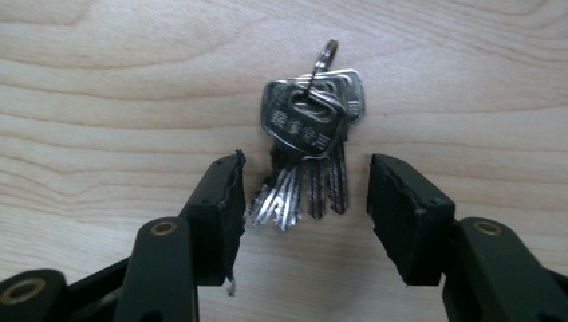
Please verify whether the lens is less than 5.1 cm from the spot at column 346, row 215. No.
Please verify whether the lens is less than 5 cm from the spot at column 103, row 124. No.
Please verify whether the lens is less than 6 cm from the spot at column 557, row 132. No.
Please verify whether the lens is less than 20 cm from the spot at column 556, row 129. Yes.
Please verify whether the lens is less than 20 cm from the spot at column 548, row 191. Yes.
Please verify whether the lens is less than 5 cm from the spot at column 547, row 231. No.
